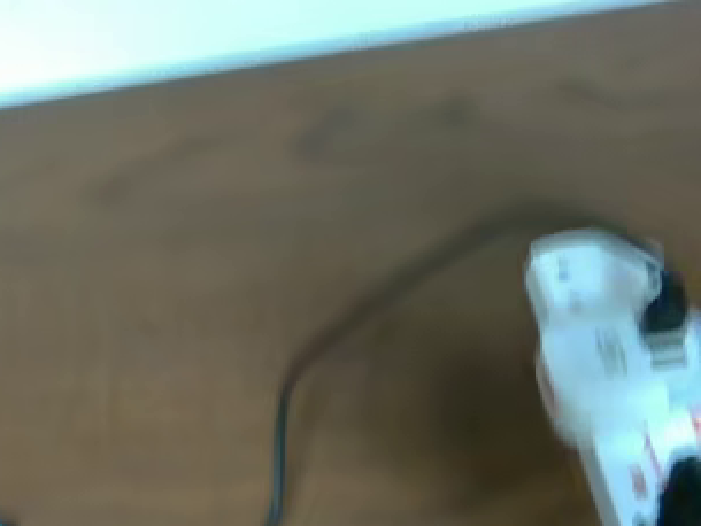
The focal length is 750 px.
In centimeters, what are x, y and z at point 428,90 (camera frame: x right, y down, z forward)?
(4.9, -11.3, 50.4)

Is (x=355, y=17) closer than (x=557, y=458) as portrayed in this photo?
No

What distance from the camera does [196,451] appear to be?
1.190 feet

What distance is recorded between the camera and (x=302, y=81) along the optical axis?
520mm

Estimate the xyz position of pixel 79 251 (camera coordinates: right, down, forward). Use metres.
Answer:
(-0.168, -0.007, 0.442)

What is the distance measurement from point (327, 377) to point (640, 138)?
0.238 m

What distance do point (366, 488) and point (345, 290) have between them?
0.111 metres

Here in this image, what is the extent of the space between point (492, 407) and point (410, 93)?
0.748ft

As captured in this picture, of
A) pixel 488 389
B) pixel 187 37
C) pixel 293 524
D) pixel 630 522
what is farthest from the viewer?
pixel 187 37

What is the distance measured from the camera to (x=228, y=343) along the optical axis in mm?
399

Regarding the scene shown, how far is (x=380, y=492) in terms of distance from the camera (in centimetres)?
34.6

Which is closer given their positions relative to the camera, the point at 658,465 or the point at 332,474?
the point at 658,465

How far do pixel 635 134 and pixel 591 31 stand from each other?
0.324 feet

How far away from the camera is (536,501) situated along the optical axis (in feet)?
1.120

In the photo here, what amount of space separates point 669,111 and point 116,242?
34.4 cm

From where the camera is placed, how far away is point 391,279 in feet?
1.369

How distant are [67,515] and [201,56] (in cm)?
32.4

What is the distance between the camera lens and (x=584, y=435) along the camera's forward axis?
328mm

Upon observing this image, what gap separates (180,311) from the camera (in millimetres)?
413

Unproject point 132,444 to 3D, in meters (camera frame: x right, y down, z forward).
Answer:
(-0.111, 0.092, 0.367)

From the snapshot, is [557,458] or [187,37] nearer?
[557,458]

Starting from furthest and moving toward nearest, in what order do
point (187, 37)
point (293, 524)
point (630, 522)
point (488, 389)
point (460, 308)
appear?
point (187, 37) → point (460, 308) → point (488, 389) → point (293, 524) → point (630, 522)

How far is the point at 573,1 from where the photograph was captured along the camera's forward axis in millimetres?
529
